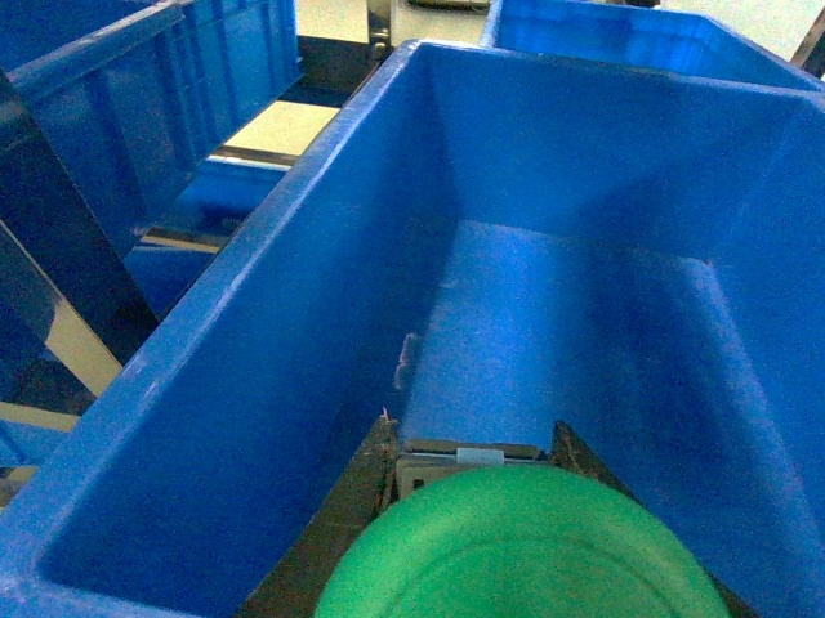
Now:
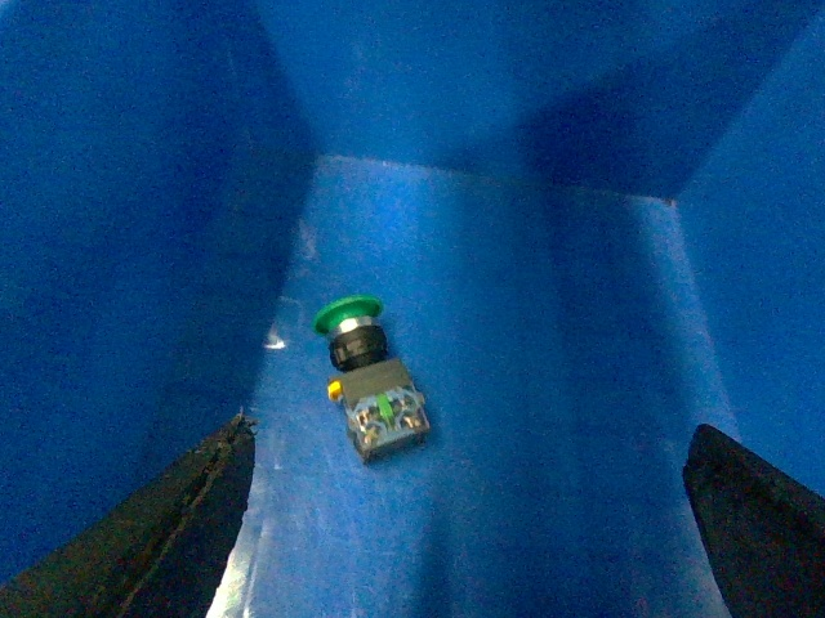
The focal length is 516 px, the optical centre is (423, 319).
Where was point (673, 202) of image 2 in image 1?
[710, 263]
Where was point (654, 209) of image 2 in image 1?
[696, 267]
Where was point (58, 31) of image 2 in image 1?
[388, 116]
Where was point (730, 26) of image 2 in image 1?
[731, 142]
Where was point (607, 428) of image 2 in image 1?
[664, 380]
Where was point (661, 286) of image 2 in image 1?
[702, 308]
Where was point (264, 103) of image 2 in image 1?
[436, 184]
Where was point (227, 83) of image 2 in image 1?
[420, 168]
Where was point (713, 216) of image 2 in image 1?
[736, 262]
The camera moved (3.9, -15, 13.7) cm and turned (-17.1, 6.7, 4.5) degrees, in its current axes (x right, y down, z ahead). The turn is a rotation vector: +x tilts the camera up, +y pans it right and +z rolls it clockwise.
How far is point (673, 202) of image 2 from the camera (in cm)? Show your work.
Match in image 1: (710, 263)
Lens distortion: small
With the camera's turn undone = (710, 263) rotated by (17.1, -6.7, -4.5) degrees = (644, 84)
Parallax in y = 84 − 202 = -118 px
Pixels from centre = 84 − 319 = -235 px
Depth = (focal length × move down − pixels from centre × move ahead) ÷ parallax = (516 × (-15) − (-235) × 13.7) ÷ (-118) = (-7740 − (-3219.5)) ÷ (-118) = -4520.5 ÷ (-118) = 38.3 cm
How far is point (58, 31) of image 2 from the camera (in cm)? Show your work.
Match in image 1: (388, 116)
Lens distortion: small
With the camera's turn undone = (388, 116) rotated by (17.1, -6.7, -4.5) degrees = (287, -92)
Parallax in x = 287 − 58 = 229 px
Pixels from centre = 287 − 423 = -136 px
Depth = (focal length × move right − pixels from centre × move ahead) ÷ parallax = (516 × 3.9 − (-136) × 13.7) ÷ 229 = (2012.4 − (-1863.2)) ÷ 229 = 3875.6 ÷ 229 = 16.9 cm
